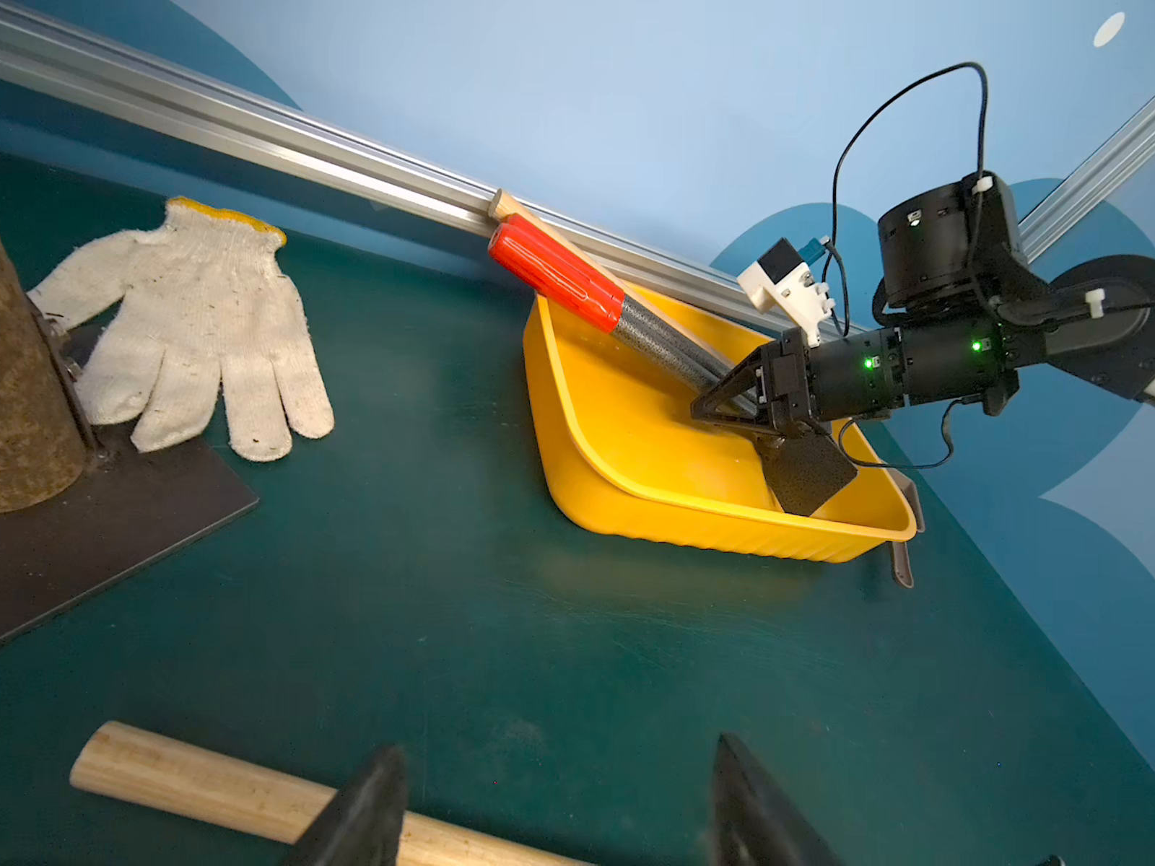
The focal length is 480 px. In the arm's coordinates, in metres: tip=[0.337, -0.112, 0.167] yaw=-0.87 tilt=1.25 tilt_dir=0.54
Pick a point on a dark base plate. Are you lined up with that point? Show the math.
Dark base plate: pixel (22, 556)
Spot straight below the gripper: (400, 849)
Gap right in the picture: about -0.172 m
Gap up in the picture: about 0.084 m
Picture right, in the arm's axes = (cos(yaw), sin(yaw)) = (cos(-0.87), sin(-0.87)) = (0.645, -0.764)
Picture up, in the arm's axes = (-sin(yaw), cos(yaw)) = (0.764, 0.645)
Move = gap right * picture right + gap up * picture up = -0.172 * (0.645, -0.764) + 0.084 * (0.764, 0.645) = (-0.047, 0.186) m
Goal = tip + move = (0.337, -0.112) + (-0.047, 0.186) = (0.290, 0.074) m
Distance to move = sqrt((-0.047)^2 + 0.186^2) = 0.192 m
Lined up (within 0.02 m)? 0.192 >= 0.02, so no
